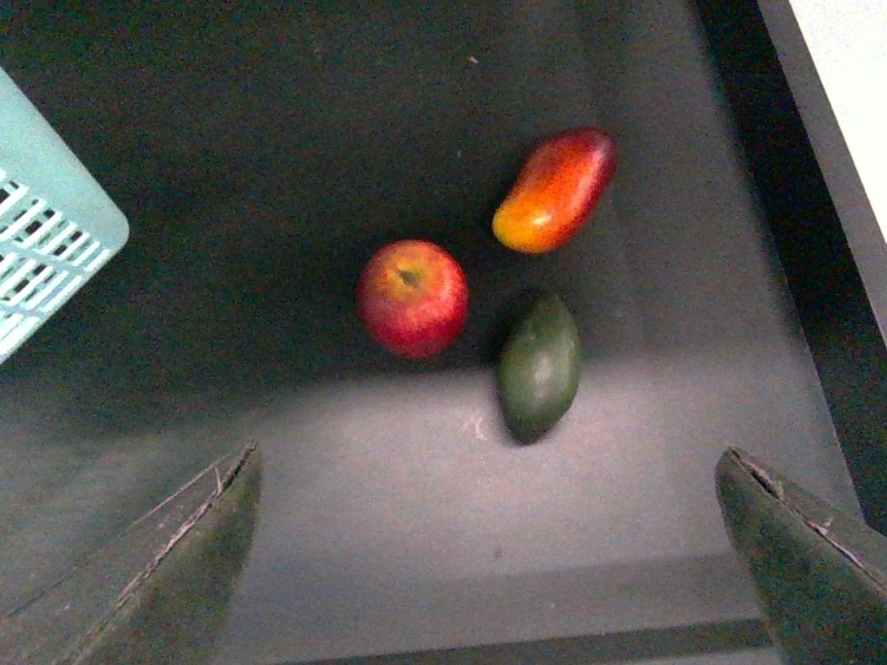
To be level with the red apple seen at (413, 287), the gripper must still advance 253 mm.
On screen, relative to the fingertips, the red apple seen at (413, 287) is higher.
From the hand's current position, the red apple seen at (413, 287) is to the left.
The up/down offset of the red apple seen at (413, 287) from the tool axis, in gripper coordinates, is 81 mm down.
